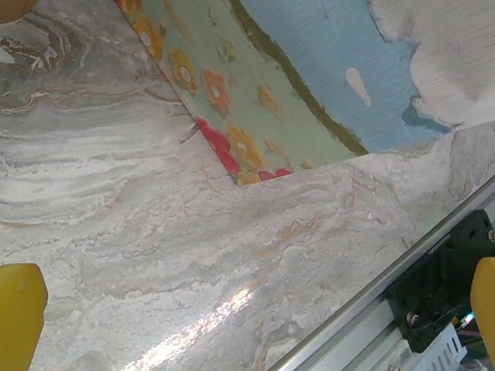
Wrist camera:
Query: To center the paper bag @ <366, 4> on the gripper's axis, what sideways and vertical motion is required (m)?
Result: Shift it 0.048 metres right and 0.039 metres up.
Query: The paper bag @ <366, 4>: still ahead of the fingertips after they advance 0.2 metres in the direction they face? Return a boolean.
Result: false
